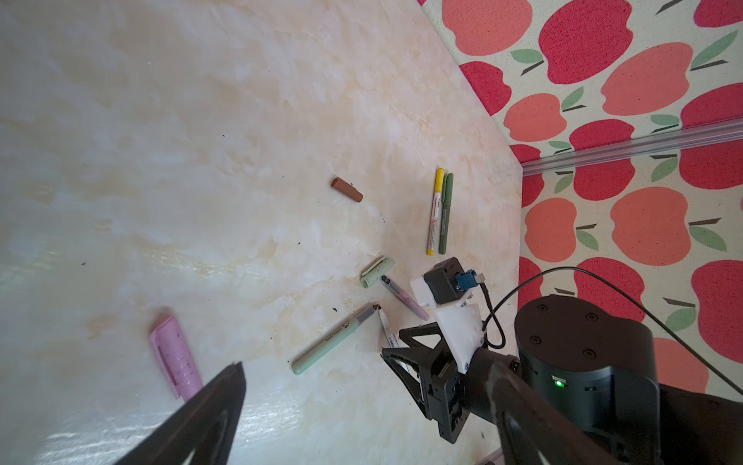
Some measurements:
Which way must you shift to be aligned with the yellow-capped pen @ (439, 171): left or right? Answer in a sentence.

To center on the yellow-capped pen @ (439, 171), the arm must translate right.

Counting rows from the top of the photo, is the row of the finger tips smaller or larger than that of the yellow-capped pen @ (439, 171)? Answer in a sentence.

The row number is larger for the finger tips.

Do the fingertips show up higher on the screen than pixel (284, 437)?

Yes.

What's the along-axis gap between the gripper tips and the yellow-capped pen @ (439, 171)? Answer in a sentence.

Projected onto the approach axis, the distance from the fingertips to the yellow-capped pen @ (439, 171) comes to 376 millimeters.

